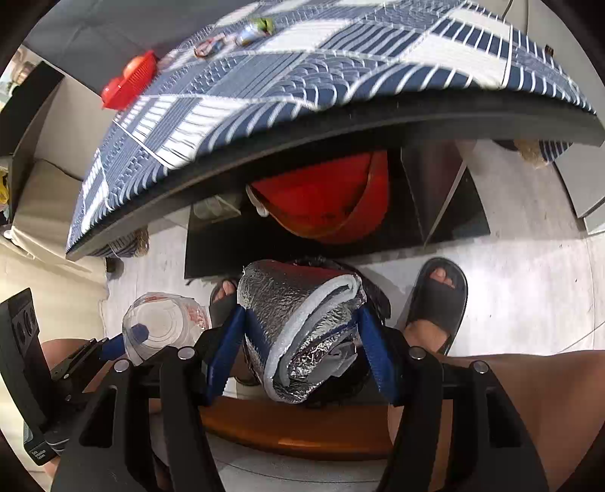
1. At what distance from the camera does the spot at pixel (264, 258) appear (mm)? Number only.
520
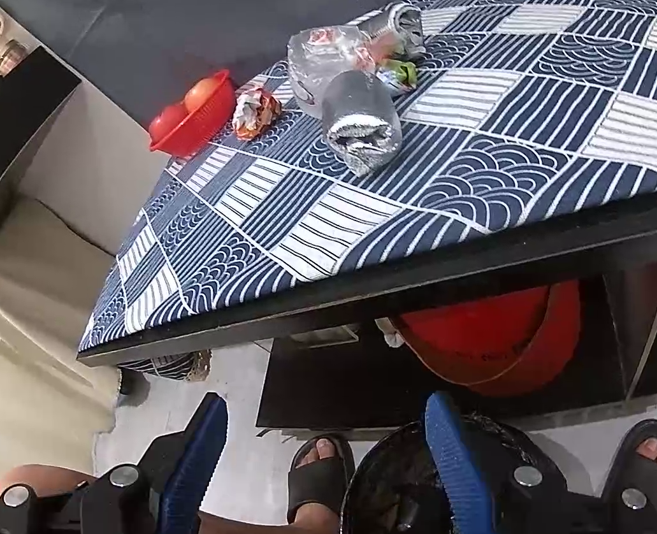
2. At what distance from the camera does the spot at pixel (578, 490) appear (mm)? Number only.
370
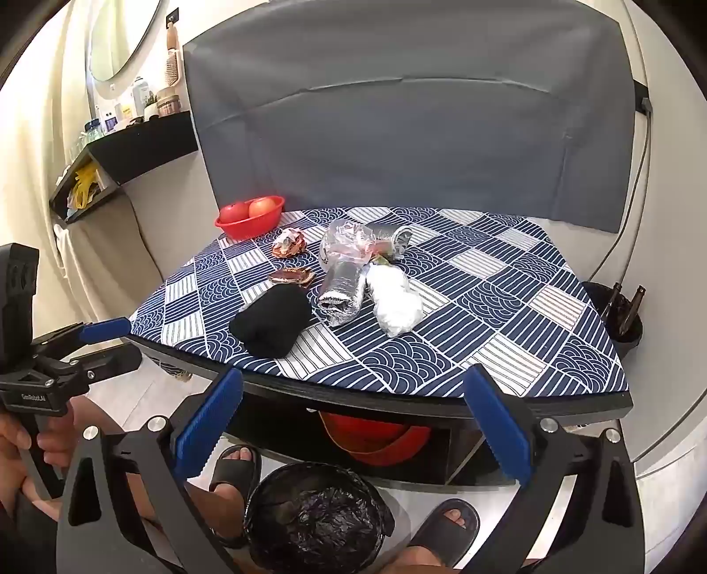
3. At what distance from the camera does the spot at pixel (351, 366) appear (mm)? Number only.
270
